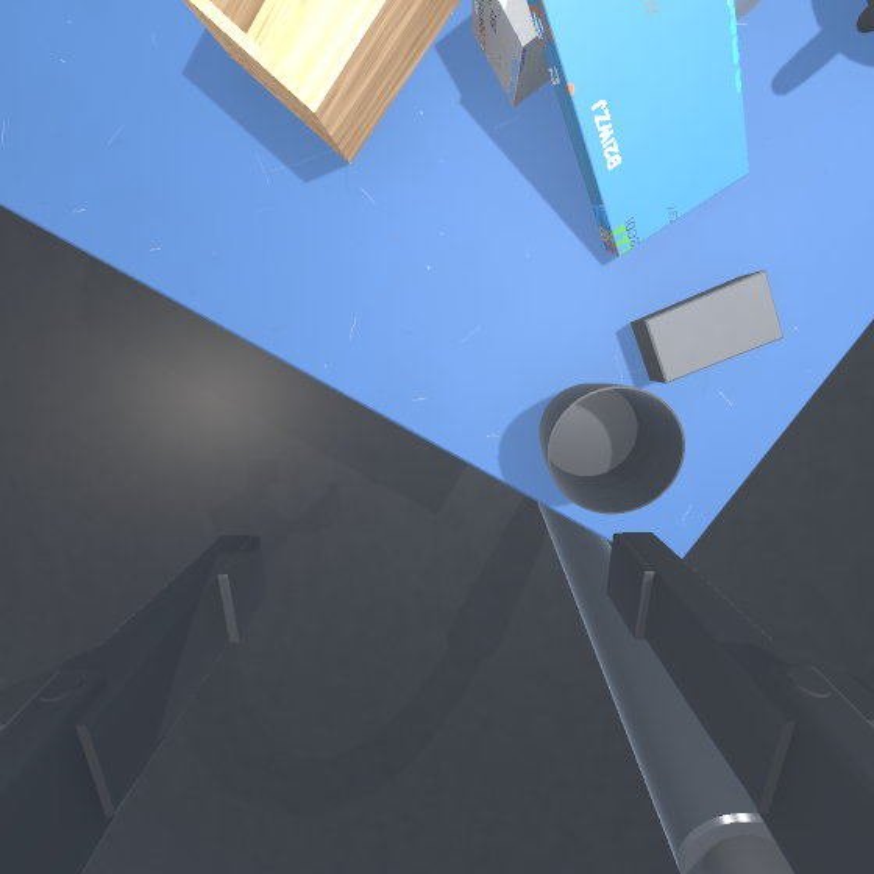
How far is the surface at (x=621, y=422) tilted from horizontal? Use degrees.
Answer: 0
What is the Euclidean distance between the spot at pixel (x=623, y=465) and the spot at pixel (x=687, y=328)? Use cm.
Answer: 8.4
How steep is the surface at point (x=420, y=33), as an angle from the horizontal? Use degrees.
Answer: 90
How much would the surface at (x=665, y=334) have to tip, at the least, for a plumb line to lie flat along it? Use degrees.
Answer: 90
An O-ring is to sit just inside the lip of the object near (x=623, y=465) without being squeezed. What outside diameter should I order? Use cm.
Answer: 6.4
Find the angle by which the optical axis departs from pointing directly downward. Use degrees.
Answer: 14
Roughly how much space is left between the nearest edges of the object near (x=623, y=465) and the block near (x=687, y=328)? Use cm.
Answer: 1.5
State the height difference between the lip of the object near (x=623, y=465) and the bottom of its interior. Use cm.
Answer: 5.0
